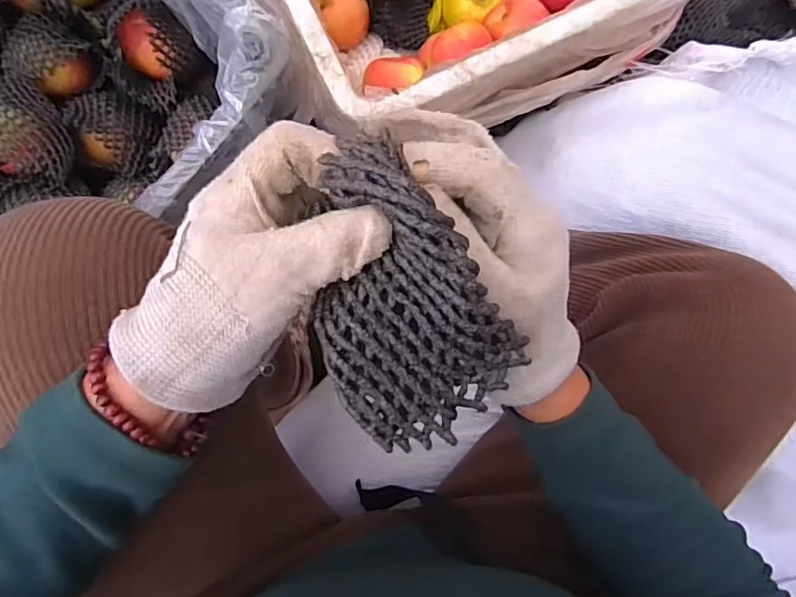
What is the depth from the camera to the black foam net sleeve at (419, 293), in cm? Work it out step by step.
Edge pixels: (324, 154), (479, 411)
True size parallel to the image plane ≈ 11.4 cm
Size in pixels = √((479 - 324)² + (411 - 154)²) = 300 px
Focal length ≈ 540 px
Distance = focal length · true size / size in pixels = 540 · 11.4 / 300 = 20.5 cm
